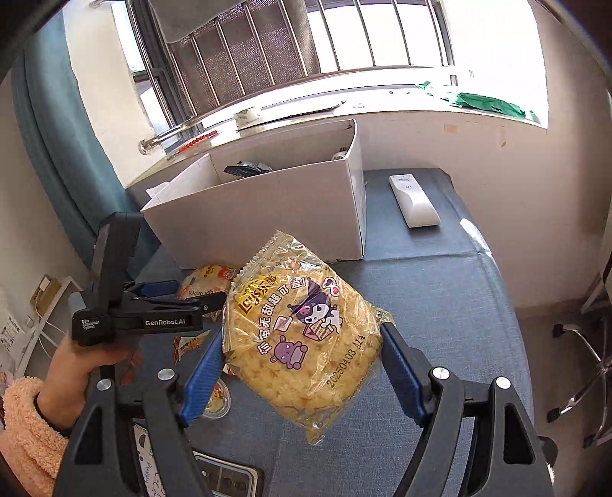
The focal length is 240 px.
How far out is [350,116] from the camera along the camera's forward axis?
37.1 centimetres

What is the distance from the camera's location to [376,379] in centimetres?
16.8

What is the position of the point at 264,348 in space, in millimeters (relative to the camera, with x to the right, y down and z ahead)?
(-16, 36, 97)

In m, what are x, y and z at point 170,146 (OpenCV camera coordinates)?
(-0.600, -0.538, 0.857)

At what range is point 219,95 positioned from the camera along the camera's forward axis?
0.744 m

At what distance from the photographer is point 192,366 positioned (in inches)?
2.99

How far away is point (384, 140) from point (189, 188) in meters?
0.373

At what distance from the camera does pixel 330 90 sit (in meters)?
0.763

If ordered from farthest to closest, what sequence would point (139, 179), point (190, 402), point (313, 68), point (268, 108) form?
point (268, 108) > point (313, 68) > point (139, 179) > point (190, 402)

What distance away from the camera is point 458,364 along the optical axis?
15.2 cm

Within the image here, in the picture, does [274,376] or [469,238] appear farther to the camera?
[469,238]

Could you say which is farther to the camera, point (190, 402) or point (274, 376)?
point (274, 376)

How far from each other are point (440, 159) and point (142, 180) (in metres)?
0.785

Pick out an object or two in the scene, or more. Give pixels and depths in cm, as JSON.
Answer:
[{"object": "yellow rice-cracker packet", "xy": [301, 337], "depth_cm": 9.9}, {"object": "white cardboard box", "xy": [267, 213], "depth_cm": 23.9}, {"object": "blue-grey table", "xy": [439, 306], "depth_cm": 19.6}]

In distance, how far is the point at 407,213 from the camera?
0.281m

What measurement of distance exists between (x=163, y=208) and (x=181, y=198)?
41 mm

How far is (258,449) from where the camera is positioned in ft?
0.476

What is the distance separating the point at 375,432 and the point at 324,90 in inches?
41.06
